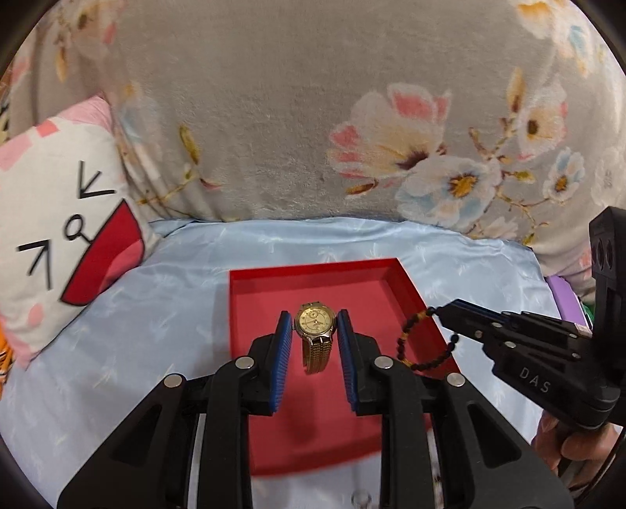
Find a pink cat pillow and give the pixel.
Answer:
(58, 227)

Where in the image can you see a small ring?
(361, 497)

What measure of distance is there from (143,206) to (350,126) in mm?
415

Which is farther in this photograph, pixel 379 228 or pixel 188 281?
pixel 379 228

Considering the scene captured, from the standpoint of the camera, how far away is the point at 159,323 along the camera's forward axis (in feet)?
0.870

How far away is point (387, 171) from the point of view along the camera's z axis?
36.8 cm

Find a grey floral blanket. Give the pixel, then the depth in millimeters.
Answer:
[313,137], 321 millimeters

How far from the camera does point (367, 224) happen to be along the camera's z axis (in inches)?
16.96

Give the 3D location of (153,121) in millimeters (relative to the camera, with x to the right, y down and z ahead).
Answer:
(-251, -209, 273)

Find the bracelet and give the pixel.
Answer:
[407, 340]

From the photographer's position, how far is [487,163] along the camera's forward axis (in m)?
0.329

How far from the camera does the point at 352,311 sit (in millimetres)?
327

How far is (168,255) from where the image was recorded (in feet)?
1.085

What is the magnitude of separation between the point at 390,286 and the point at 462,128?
0.928 ft

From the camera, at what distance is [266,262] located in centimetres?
36.6

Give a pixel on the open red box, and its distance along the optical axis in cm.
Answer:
(254, 313), 30.5 cm

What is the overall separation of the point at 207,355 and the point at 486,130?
20.53 inches

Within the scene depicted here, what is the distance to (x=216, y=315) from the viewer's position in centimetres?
29.4

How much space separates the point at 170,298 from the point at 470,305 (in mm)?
349

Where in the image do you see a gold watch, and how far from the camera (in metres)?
[315, 323], 0.110 metres

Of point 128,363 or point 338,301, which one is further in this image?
point 338,301

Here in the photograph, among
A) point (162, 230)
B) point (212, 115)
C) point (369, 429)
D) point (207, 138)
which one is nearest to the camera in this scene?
point (369, 429)

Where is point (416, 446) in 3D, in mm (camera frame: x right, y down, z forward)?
(24, 44, 38)
